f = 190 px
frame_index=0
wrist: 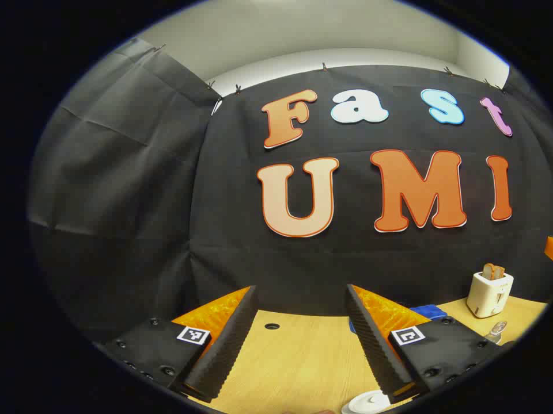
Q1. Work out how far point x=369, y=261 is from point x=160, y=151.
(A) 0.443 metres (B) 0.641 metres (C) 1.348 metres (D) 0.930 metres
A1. D

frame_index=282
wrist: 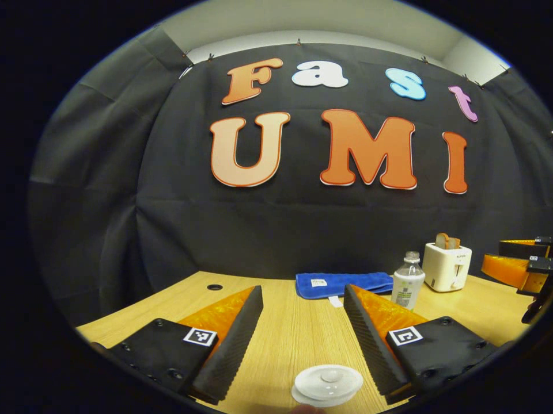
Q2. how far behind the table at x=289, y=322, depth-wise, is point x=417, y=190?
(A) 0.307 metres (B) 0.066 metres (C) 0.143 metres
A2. C

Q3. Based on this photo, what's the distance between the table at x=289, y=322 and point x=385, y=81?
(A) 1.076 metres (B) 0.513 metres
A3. A

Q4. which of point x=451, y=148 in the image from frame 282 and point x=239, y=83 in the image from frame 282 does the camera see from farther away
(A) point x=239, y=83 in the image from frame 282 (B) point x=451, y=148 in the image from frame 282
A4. A

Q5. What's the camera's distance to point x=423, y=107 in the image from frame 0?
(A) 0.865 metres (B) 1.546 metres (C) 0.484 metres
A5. C

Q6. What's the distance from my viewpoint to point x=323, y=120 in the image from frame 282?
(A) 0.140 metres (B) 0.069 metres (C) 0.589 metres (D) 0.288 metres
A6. C

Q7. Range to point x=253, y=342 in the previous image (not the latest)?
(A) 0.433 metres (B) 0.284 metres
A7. A

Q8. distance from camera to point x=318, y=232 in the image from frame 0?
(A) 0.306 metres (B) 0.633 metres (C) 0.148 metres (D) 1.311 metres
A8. B

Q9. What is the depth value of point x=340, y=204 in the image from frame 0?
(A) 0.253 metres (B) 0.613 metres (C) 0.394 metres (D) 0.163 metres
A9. B

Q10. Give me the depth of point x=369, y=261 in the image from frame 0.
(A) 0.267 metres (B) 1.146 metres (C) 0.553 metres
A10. C

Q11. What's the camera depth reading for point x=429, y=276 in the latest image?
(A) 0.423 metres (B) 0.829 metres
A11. A

